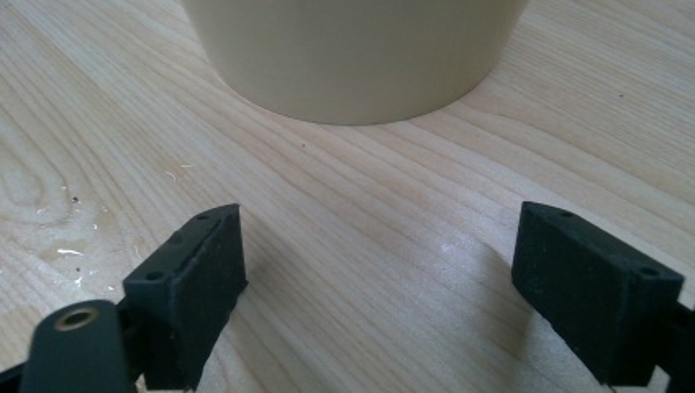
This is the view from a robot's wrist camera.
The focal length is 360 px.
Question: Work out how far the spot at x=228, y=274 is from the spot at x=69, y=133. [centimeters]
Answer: Roughly 9.9 cm in a straight line.

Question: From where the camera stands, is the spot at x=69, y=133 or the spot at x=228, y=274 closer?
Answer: That's the spot at x=228, y=274.

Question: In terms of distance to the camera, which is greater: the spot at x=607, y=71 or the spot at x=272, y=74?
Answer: The spot at x=607, y=71, I'd say.

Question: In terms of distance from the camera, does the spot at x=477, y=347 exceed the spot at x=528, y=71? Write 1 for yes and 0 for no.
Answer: 0

